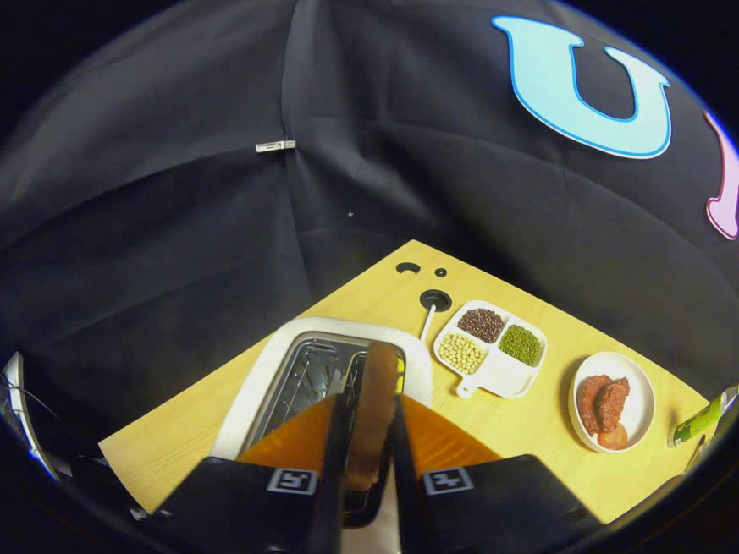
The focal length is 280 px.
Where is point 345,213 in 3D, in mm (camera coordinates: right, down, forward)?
(-62, -191, 710)

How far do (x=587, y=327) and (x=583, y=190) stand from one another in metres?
0.279

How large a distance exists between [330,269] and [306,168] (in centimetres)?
31.8

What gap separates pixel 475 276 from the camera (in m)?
0.494

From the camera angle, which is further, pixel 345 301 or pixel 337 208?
pixel 337 208

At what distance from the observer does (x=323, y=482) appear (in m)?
0.060

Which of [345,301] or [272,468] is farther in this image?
[345,301]

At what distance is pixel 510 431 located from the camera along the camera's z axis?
0.821 feet

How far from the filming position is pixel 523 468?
55 mm

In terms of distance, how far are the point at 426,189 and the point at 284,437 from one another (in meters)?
0.550

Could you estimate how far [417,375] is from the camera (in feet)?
0.521

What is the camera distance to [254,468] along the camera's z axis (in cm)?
5.9

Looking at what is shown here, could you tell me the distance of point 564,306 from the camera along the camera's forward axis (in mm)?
451

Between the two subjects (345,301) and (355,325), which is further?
(345,301)

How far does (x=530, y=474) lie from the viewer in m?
0.050

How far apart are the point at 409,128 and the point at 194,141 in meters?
0.424

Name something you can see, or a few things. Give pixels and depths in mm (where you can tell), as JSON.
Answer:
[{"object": "white toaster", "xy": [272, 356], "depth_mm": 168}, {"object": "white divided dish", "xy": [497, 373], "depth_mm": 308}, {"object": "wooden table", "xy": [535, 414], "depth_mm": 266}, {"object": "white plate", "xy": [636, 411]}, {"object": "green bottle", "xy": [700, 419]}]

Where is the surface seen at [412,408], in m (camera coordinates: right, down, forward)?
(0.020, 0.071, 0.116)
